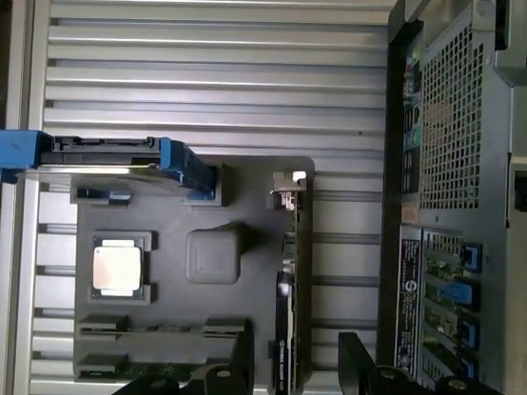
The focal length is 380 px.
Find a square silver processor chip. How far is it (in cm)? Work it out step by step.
Position in the image: (117, 265)
Edge pixels: (117, 246), (117, 296)
Span in the image = 296 - 246 = 50 px
Physical span: about 4.3 cm
Distance = focal length * physical span / span in the image = 380 * 4.3 / 50 = 32.7 cm
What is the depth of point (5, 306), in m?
0.35
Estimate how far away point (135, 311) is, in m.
0.34
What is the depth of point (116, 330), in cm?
31.3
